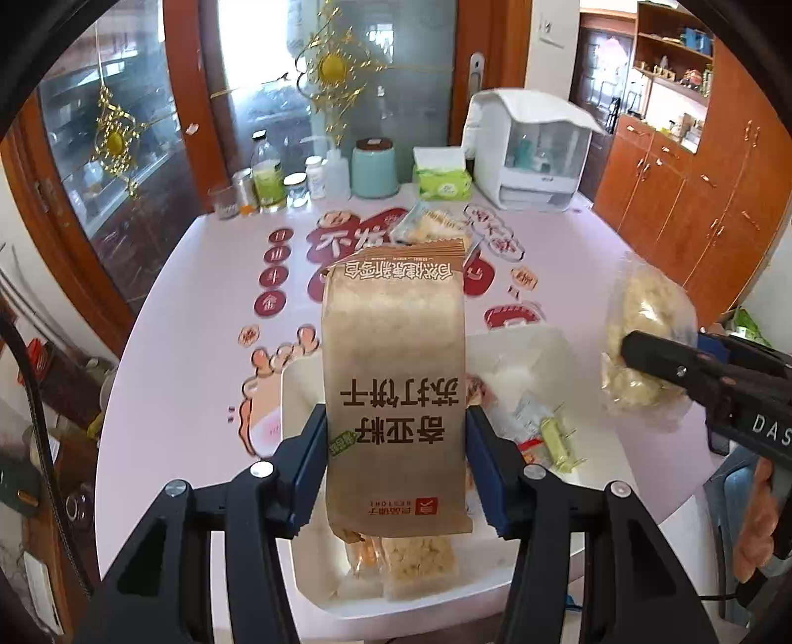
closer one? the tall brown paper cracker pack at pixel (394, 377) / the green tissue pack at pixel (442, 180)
The tall brown paper cracker pack
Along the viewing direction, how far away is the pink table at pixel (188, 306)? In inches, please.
Roughly 17.9 inches
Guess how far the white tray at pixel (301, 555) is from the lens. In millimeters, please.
Roughly 188 millimeters
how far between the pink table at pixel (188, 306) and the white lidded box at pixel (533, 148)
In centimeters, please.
Roughly 77.7 centimeters
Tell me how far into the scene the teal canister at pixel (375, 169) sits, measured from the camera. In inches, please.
Roughly 23.8 inches
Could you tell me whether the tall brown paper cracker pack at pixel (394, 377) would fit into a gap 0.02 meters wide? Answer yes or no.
No
